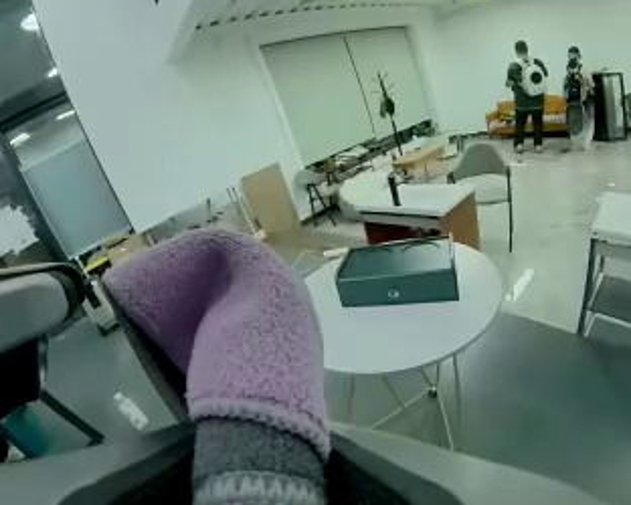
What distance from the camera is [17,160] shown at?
2.504m

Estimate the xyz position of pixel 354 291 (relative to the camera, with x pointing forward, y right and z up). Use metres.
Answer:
(0.658, 0.085, -0.084)

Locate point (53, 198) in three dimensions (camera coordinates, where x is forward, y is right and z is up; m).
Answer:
(2.825, -3.060, 0.704)

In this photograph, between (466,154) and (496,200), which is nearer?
(496,200)

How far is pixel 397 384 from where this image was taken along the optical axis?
48.73 inches

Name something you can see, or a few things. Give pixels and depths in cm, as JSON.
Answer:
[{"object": "box", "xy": [399, 271], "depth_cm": 62.0}]

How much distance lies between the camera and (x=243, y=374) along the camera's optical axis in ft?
0.245

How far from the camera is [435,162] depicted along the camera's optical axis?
16.463 feet

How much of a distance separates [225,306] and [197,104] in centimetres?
405.4

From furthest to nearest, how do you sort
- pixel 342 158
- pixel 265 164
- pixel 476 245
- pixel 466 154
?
1. pixel 342 158
2. pixel 265 164
3. pixel 466 154
4. pixel 476 245

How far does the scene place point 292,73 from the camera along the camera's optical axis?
4.228 m

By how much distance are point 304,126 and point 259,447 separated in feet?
15.757

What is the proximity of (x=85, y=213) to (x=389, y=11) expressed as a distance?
20.123ft

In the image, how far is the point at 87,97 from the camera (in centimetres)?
267.3

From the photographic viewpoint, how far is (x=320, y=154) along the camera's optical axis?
4676 millimetres

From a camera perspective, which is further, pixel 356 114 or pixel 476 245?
pixel 356 114

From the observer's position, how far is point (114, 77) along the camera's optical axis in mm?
2797

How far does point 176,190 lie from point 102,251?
116.7cm
